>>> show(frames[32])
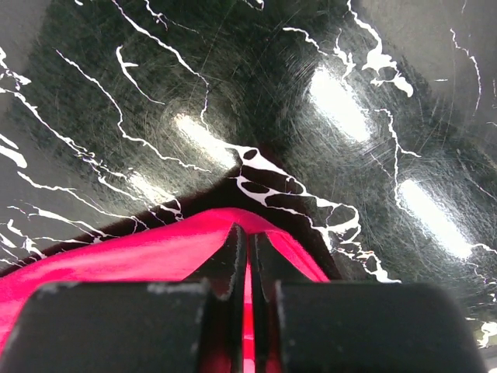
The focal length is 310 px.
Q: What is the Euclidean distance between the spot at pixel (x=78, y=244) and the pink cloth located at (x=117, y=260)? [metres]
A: 0.030 metres.
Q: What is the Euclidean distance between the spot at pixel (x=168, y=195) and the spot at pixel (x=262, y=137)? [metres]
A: 0.062 metres.
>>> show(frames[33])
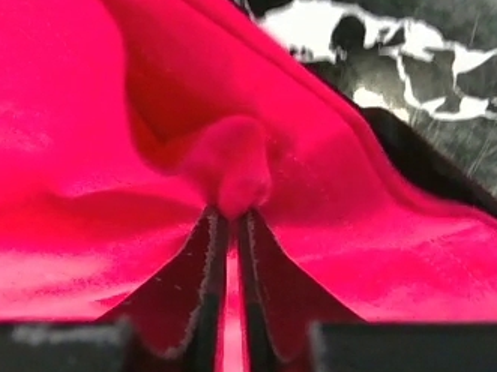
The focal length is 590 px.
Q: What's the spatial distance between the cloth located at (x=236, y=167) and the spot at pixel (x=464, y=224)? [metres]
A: 0.058 metres.
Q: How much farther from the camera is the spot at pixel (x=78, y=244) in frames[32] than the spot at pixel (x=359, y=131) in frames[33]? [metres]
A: 0.062 metres.
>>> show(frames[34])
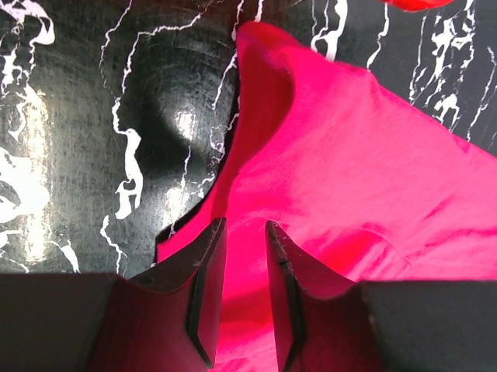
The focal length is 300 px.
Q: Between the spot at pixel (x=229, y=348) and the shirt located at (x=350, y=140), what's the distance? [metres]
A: 0.171 metres.
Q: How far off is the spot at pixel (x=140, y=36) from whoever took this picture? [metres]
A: 0.146 metres.
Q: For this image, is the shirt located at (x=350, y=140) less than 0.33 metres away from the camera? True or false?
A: True.
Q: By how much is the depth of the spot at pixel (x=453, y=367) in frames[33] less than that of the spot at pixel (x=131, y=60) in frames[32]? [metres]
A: 0.090 metres.
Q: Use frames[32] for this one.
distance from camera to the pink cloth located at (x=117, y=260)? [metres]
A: 0.186 metres.
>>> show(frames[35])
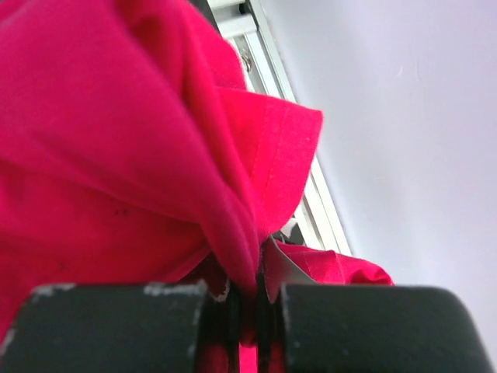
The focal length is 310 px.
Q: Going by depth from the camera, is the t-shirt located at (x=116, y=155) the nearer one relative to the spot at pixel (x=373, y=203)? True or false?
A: True.
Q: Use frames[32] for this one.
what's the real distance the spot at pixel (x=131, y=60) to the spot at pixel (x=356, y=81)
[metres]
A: 0.092 metres.
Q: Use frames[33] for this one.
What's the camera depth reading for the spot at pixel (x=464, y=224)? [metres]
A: 0.144 metres.
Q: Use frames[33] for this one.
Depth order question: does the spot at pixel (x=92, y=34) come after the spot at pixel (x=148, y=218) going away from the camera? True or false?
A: False.
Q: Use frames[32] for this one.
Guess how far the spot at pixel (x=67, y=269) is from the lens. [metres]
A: 0.193 metres.
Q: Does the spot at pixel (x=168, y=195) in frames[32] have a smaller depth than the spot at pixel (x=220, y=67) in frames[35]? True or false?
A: False.
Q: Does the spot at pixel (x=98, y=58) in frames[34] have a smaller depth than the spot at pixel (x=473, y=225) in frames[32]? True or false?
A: True.
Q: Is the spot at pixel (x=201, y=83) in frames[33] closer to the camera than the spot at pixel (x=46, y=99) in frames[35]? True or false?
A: False.
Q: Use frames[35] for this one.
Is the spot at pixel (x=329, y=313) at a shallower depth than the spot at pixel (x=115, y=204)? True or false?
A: True.
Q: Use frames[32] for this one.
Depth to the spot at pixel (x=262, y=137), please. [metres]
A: 0.141 metres.
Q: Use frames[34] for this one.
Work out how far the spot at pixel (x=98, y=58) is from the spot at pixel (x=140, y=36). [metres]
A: 0.023 metres.
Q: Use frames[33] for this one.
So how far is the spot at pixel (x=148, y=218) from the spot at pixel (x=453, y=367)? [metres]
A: 0.122 metres.
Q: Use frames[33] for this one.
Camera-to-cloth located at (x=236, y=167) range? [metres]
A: 0.137 metres.
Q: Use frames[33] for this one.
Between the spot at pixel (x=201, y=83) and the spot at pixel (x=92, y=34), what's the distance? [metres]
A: 0.025 metres.
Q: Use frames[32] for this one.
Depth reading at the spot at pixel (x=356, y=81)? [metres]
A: 0.123 metres.
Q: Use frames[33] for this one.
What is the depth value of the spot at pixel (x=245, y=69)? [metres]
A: 0.122 metres.
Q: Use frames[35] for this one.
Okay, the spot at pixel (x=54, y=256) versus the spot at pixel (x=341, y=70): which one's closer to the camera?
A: The spot at pixel (x=54, y=256).
